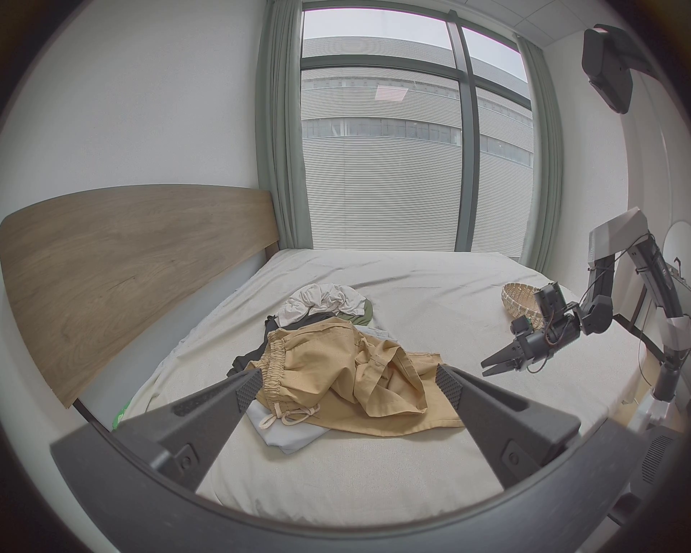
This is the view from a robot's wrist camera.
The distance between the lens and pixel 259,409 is 259 mm.
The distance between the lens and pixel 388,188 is 1402 mm.
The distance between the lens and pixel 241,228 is 906 mm.
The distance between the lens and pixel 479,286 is 800 mm.
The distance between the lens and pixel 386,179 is 1378 mm.
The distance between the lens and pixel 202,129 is 569 mm.
